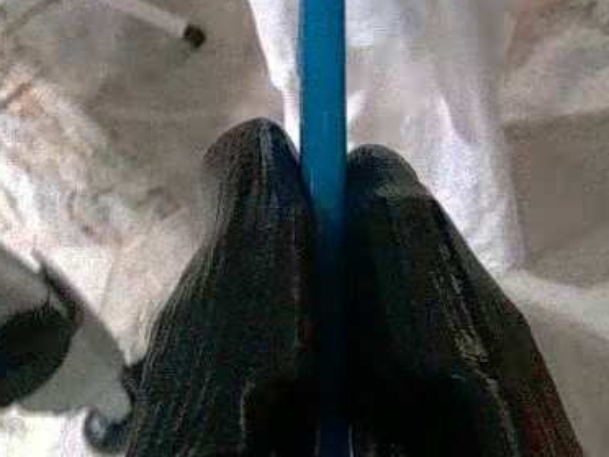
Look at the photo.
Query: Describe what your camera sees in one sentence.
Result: Two dark, ridged gripper fingers are on either side of a long blue bar, with white material behind it and a blurry, cluttered, pale background.
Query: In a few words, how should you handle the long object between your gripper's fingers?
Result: Grip firmly and keep it steady.
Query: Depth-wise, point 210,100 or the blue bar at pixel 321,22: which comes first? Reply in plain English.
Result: Out of point 210,100 and the blue bar at pixel 321,22, closest to the camera is the blue bar at pixel 321,22.
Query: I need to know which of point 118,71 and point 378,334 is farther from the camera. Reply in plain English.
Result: Measured from the camera, the farther of point 118,71 and point 378,334 is point 118,71.
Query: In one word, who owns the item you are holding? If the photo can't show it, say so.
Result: Unknown
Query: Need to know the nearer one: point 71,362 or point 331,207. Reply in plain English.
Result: The nearer to the camera, of point 71,362 and point 331,207, is point 331,207.
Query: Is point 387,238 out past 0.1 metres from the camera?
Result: no
